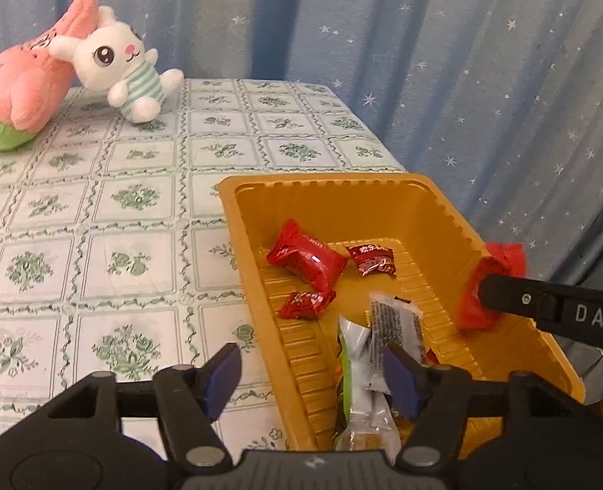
From the camera, how far is the point at <319, 188>? No need to be exact. -> about 0.33 metres
How much distance separates the camera from the point at <469, 114>? No need to be exact. -> about 0.75 metres
Distance of the point at <165, 93> from the lens? No need to be exact. -> about 0.48 metres
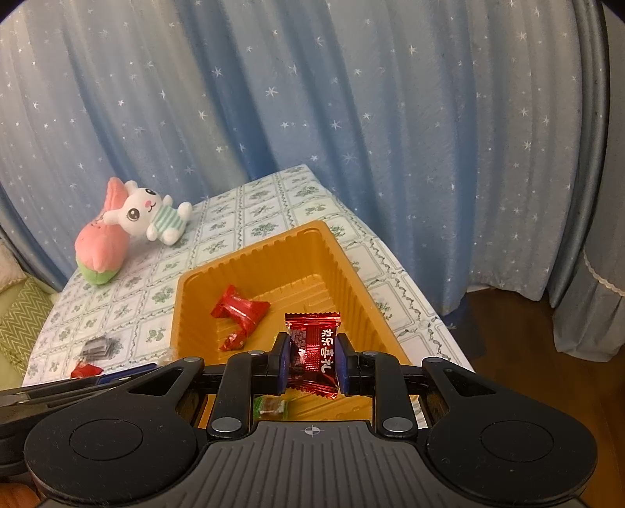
From the camera, how far is the point at <142, 123>? No need to be exact. -> about 0.69 metres
How much distance separates the camera from the point at <218, 180>? No need to be exact. -> about 0.76 metres
Distance of the point at <272, 303> from the lens? No need to be exact. -> about 0.39 metres
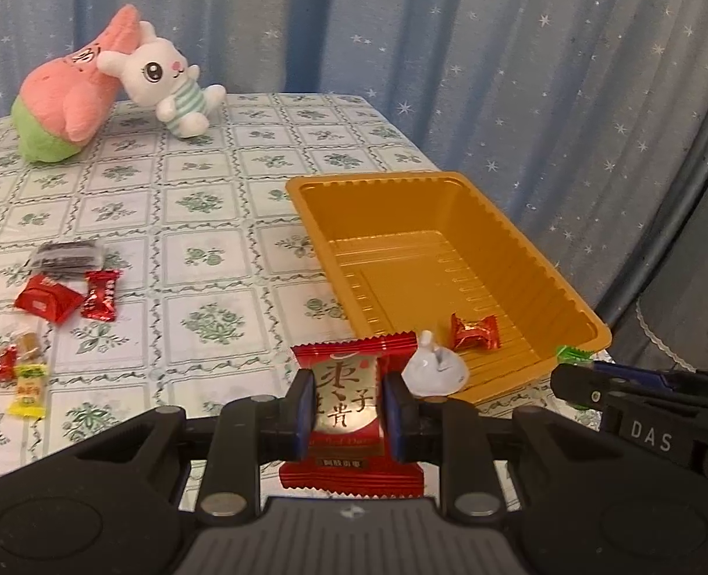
From the camera, how far is the point at <121, 217>? No need to be exact. -> about 0.42 metres
How much distance separates the camera from the point at <82, 406>? No need to be exact. -> about 0.27 metres
Distance of the point at <17, 54> from the lens? No need to be exact. -> about 0.64 metres
